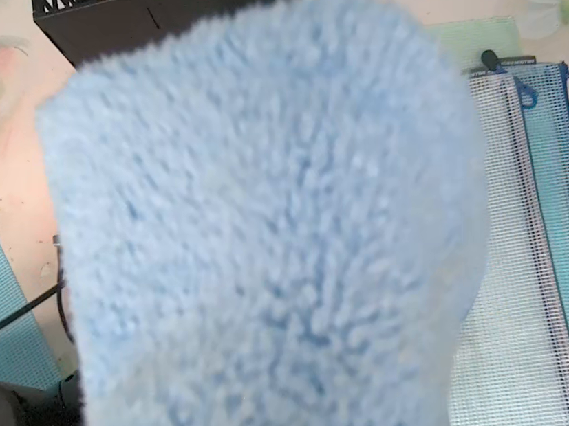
distance from camera to the spot at pixel column 80, row 42?
Answer: 42cm
distance from camera to the spot at pixel column 182, row 273?
Answer: 5cm
distance from camera to the spot at pixel column 46, row 359?
Answer: 39cm
distance from camera to the spot at pixel column 252, row 188?
Answer: 6cm
distance from camera to the spot at pixel column 492, row 390?
Answer: 35cm
distance from camera to the spot at pixel column 71, row 31?
Answer: 41cm
Where along the depth axis is the spot at pixel column 11, row 100, counting from the camera?
Answer: 47cm
Straight-line distance, the spot at pixel column 11, row 100 to the spot at pixel column 46, row 359?
Answer: 24cm
